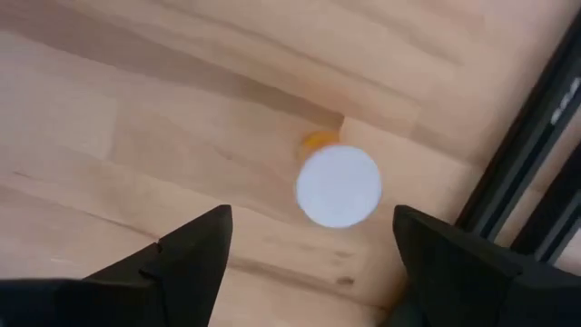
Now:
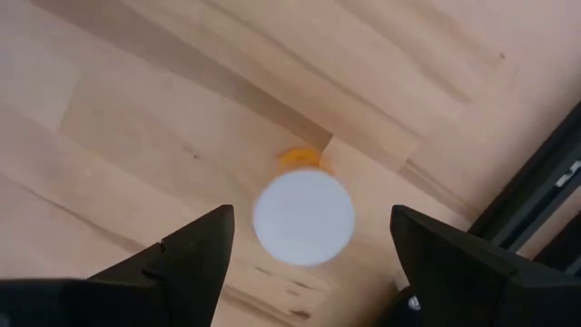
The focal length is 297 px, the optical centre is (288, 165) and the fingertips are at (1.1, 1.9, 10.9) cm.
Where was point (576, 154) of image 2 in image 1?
[564, 89]
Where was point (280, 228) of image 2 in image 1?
[322, 198]
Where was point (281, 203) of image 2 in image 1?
[319, 177]
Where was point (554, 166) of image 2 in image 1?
[545, 106]
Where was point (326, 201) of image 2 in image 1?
[356, 168]
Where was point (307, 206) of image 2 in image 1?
[341, 176]
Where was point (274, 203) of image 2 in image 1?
[313, 179]
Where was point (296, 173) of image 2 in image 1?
[324, 153]
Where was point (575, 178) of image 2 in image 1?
[566, 113]
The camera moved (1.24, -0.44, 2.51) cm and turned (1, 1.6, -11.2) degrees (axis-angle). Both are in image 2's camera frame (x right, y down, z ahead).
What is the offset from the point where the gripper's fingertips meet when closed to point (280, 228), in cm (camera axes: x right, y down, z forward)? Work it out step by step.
Same point in image 1: (322, 198)
Lens distortion: small
Without the rotation = (322, 198) rotated by (-1, -1.6, 11.2) degrees = (306, 208)
Disparity in x = 306 - 280 = 26 px
Pixels from centre = 306 - 288 = 18 px
Depth = (focal length * move right - pixels from centre * move ahead) / disparity = (297 * 1.24 - 18 * 2.51) / 26 = (368.28 - 45.18) / 26 = 323.1 / 26 = 12.4 cm
Right of the camera = (x - centre x) * depth / focal length = (280 - 288) * 12.4 / 297 = -0.3 cm
Down from the camera = (y - centre y) * depth / focal length = (228 - 165) * 12.4 / 297 = 2.6 cm
Offset = (right, down, depth) - fingertips = (-0.3, 2.6, 12.4) - (1.1, 1.9, 10.9) = (-1.4, 0.7, 1.5) cm
If I closed now, would that point be between the fingertips? maybe
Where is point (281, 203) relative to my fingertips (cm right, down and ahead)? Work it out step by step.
Same point in image 1: (319, 177)
Lens distortion: small
Without the rotation = (319, 177) rotated by (-1, -1.6, 11.2) degrees = (307, 187)
Disparity in x = 307 - 281 = 26 px
Pixels from centre = 307 - 288 = 19 px
Depth = (focal length * move right - pixels from centre * move ahead) / disparity = (297 * 1.24 - 19 * 2.51) / 26 = (368.28 - 47.69) / 26 = 320.59 / 26 = 12.3 cm
Right of the camera = (x - centre x) * depth / focal length = (281 - 288) * 12.3 / 297 = -0.3 cm
Down from the camera = (y - centre y) * depth / focal length = (203 - 165) * 12.3 / 297 = 1.6 cm
Offset = (right, down, depth) - fingertips = (-0.3, 1.6, 12.3) - (1.1, 1.9, 10.9) = (-1.4, -0.3, 1.4) cm
If I closed now, would that point be between the fingertips? maybe
